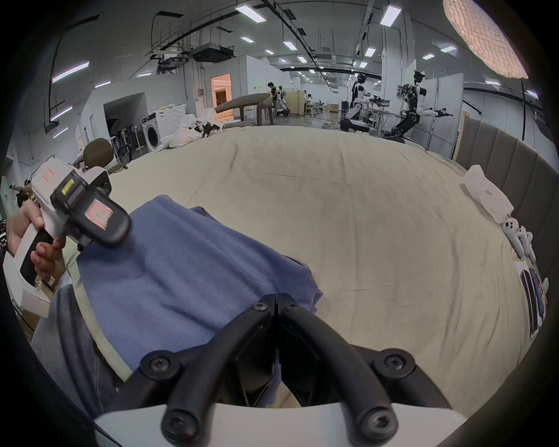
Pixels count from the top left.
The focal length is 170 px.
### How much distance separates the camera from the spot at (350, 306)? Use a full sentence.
The spot at (350, 306) is at a depth of 127 mm.

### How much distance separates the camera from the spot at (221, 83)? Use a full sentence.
The spot at (221, 83) is at a depth of 5237 mm.

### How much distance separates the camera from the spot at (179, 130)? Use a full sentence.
The spot at (179, 130) is at a depth of 691 mm.

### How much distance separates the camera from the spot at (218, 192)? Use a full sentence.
The spot at (218, 192) is at a depth of 272 mm.

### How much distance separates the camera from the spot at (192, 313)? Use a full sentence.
The spot at (192, 313) is at a depth of 112 mm.

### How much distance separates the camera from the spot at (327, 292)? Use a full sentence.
The spot at (327, 292) is at a depth of 139 mm.

